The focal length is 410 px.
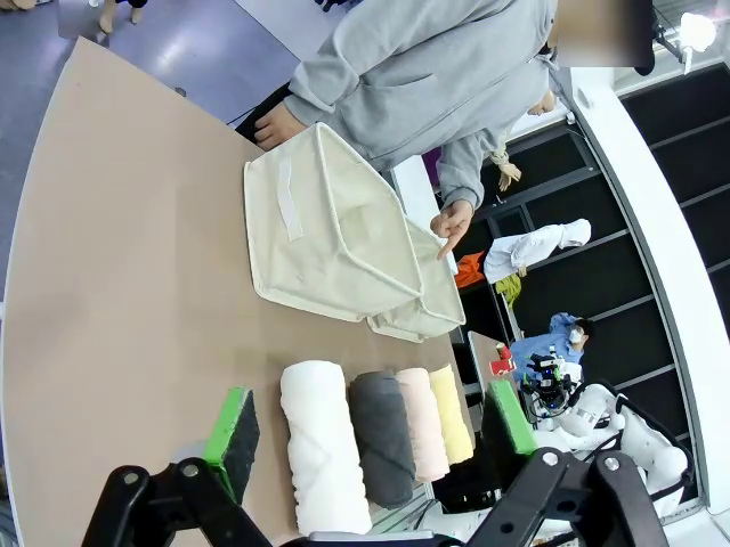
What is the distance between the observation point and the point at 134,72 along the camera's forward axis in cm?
41.9

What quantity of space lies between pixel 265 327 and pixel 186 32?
202.5 centimetres

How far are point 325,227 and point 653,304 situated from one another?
426.4 cm

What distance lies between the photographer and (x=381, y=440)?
562 mm

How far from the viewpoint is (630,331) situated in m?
3.61

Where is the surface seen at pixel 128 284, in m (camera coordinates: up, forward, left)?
(-0.004, 0.345, 0.221)

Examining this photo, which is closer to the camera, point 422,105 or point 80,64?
point 80,64

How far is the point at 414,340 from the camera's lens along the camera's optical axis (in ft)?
3.12

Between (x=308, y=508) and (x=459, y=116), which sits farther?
(x=459, y=116)

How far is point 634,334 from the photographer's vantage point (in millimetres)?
3577

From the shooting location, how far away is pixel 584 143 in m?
3.94

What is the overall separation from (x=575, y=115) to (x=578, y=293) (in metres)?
1.95

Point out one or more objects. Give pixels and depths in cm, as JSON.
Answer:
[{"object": "baskets", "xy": [321, 239], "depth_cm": 48.2}]

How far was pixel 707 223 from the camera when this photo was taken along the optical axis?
10.106 feet

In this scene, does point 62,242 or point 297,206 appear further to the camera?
point 297,206

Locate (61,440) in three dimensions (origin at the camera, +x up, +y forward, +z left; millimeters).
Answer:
(-120, 234, 227)

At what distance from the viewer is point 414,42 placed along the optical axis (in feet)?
2.18

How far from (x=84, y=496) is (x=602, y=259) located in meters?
4.52
